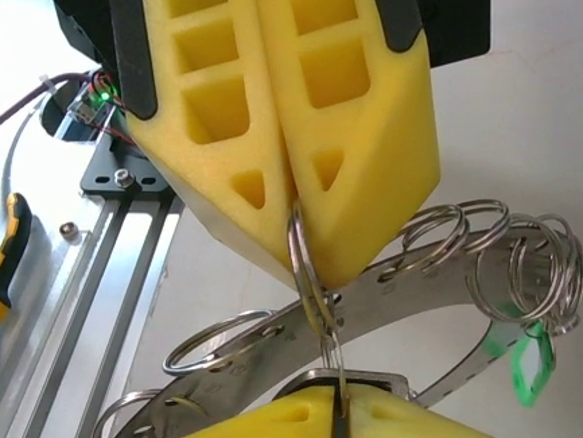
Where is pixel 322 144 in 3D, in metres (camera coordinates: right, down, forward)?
(0.005, -0.011, 0.080)

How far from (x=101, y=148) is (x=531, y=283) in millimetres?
353

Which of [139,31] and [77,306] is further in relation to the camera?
[77,306]

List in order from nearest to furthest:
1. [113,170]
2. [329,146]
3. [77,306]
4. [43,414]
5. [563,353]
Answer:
[329,146], [563,353], [43,414], [77,306], [113,170]

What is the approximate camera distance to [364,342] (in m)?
0.292

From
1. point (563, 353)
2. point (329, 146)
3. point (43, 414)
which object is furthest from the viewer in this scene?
point (43, 414)

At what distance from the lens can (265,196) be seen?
3.19 inches

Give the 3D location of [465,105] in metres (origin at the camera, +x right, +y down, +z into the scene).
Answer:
(0.131, -0.085, 0.389)

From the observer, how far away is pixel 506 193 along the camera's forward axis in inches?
13.25

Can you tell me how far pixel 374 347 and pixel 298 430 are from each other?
0.225m

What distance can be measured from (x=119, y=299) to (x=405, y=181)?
28.5 cm

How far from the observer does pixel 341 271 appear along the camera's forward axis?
0.082 metres

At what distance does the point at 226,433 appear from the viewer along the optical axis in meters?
0.074

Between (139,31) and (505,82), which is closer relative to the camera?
(139,31)

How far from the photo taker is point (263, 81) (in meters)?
0.085

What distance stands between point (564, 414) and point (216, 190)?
248mm

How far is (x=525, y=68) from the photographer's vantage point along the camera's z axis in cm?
40.4

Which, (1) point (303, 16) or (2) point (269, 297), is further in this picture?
(2) point (269, 297)

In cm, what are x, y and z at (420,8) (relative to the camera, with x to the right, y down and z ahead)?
(3.2, -5.3, 13.0)

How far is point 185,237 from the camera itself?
1.162 feet

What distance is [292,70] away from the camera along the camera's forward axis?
0.276 ft

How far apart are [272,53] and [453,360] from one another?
0.236 meters
